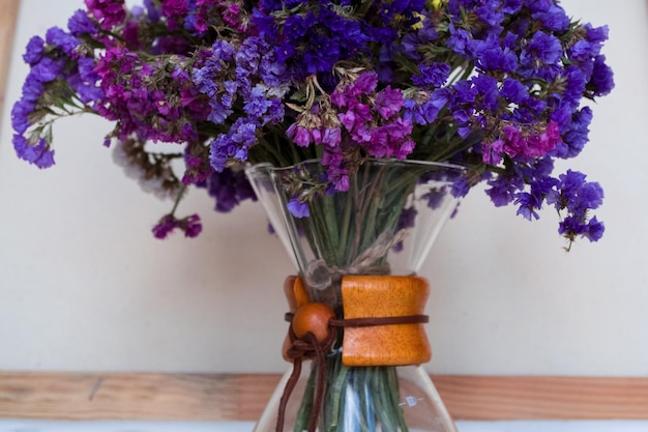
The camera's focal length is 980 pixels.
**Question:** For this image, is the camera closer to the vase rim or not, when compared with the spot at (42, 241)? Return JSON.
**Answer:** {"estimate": true}

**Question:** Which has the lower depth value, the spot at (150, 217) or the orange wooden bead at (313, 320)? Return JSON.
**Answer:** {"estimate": "orange wooden bead at (313, 320)"}

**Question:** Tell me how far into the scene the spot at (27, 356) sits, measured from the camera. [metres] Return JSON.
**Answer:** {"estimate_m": 0.756}

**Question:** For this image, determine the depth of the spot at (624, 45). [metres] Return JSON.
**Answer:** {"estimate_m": 0.799}

